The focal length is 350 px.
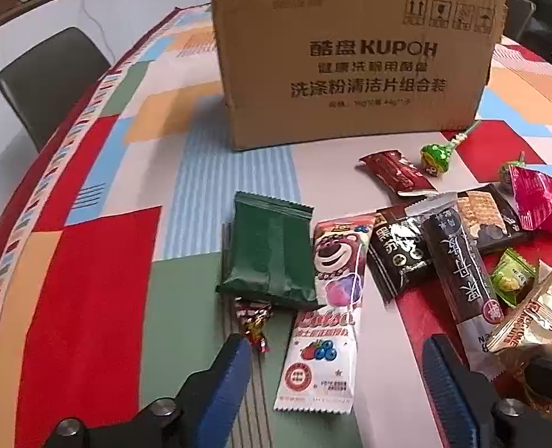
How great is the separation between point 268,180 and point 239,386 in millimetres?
184

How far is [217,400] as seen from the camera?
3.31 inches

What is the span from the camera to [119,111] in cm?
41.0

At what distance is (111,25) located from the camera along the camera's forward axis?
145.4 cm

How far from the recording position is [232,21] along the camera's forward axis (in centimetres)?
21.2

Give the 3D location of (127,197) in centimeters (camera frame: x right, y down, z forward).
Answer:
(-12.8, -2.4, 27.8)

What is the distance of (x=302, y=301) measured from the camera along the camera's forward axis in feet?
0.546

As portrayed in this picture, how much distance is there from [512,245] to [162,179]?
27.5cm

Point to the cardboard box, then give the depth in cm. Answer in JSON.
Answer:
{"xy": [351, 60], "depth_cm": 24.0}

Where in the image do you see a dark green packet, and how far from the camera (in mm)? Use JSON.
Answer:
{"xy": [271, 251], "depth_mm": 190}

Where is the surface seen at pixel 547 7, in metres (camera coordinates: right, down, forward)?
(1.343, -1.216, 1.140)

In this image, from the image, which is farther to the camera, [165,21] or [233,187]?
[165,21]

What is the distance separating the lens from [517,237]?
7.31 inches

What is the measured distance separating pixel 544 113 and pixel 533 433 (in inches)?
17.39

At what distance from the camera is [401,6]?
0.206 m

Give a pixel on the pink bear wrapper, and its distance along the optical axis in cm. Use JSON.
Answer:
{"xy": [326, 320], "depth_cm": 16.4}

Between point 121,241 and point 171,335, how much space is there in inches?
3.71

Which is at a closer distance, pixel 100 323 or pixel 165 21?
pixel 100 323

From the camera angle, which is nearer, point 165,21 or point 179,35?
point 179,35

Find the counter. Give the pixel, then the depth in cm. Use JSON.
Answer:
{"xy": [104, 273], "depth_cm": 22.2}

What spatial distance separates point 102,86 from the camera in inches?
19.10
